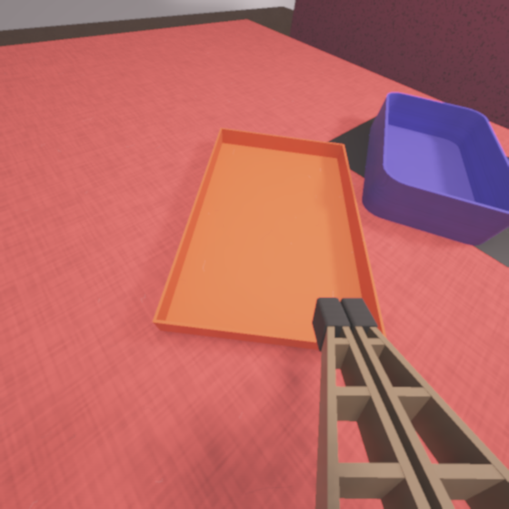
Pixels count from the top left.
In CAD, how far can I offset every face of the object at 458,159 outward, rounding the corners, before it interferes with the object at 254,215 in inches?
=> 0.8
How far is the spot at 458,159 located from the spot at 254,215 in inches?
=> 13.5
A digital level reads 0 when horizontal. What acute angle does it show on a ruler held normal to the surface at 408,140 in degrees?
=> 90
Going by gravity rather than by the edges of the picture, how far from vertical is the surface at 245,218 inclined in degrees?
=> 90
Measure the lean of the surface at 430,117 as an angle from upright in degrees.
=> 0
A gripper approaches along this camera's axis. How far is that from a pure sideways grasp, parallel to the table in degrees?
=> 56
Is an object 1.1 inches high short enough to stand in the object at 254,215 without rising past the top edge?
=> No
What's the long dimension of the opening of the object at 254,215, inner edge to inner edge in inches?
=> 10.2
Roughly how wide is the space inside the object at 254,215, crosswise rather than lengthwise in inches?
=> 6.4
